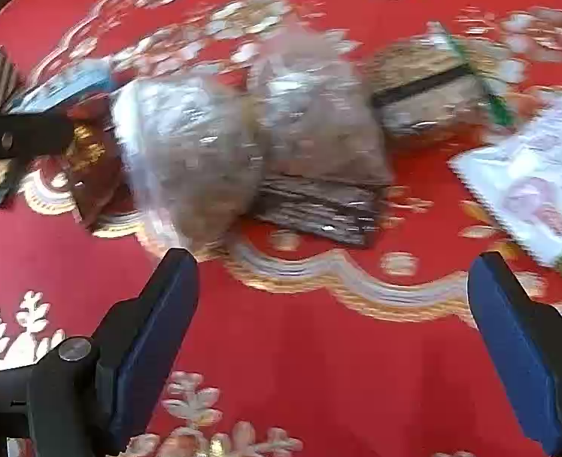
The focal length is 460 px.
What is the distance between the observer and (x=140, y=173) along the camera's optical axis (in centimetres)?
19.8

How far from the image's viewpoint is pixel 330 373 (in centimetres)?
16.2

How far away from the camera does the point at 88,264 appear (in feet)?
0.714

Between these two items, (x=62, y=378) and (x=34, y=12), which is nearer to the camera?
(x=62, y=378)

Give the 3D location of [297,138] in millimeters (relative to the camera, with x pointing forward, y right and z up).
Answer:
(178, 6, 35)

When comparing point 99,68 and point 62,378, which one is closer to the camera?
point 62,378

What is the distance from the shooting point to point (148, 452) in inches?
6.37

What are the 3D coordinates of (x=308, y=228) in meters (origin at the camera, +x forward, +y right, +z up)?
(0.190, 0.011, 0.000)

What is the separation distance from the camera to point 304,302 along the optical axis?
179 millimetres

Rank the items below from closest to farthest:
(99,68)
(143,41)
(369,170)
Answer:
(369,170), (99,68), (143,41)

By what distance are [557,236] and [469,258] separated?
0.035m

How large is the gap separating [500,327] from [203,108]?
0.450 feet

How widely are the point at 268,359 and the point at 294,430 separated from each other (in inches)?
1.15

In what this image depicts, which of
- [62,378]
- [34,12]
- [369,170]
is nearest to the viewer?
[62,378]

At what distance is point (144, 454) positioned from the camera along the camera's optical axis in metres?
0.162

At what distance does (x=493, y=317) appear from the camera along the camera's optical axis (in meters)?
0.095

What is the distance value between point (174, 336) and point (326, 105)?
109 millimetres

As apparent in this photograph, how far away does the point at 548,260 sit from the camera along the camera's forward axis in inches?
5.80

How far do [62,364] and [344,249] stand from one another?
0.129 m

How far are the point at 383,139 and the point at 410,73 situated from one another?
1.39 inches

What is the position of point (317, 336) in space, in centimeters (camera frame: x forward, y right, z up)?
(17.0, 1.3, -4.0)

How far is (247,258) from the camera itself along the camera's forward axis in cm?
19.5
